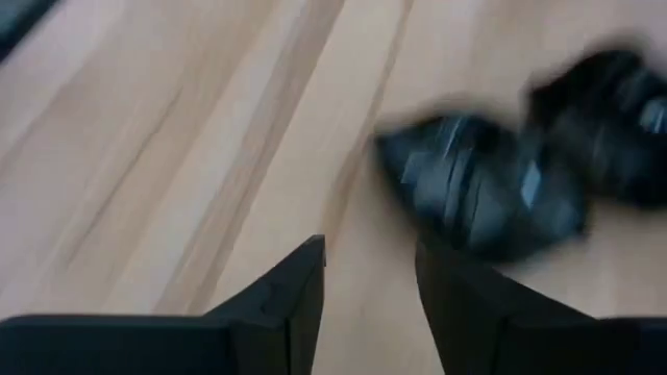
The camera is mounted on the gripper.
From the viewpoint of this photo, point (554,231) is 14.3 centimetres away.
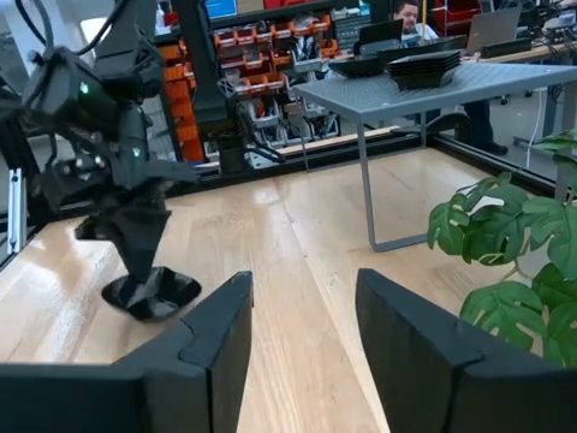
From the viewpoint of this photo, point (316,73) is 206.3 centimetres away.
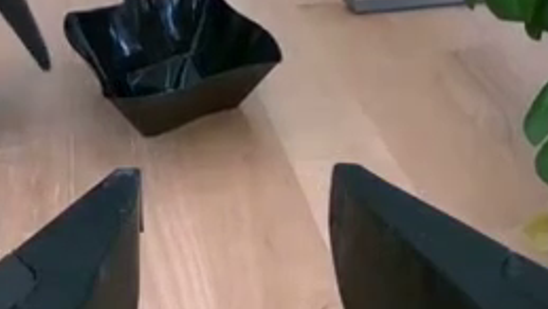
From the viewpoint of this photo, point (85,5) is 41.4 centimetres away.
